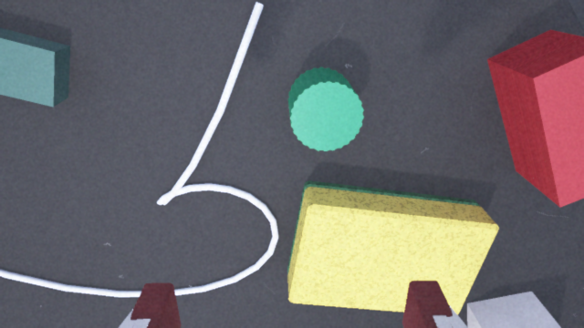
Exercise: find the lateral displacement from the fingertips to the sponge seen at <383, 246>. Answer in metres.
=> right 0.051 m
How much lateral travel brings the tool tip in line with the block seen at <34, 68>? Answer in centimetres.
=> left 11.5 cm
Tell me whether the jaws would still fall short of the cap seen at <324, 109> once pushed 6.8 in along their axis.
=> no
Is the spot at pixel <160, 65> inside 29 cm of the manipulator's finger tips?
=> yes
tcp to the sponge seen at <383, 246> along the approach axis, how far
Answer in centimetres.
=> 8.6 cm
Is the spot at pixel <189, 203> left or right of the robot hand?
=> left
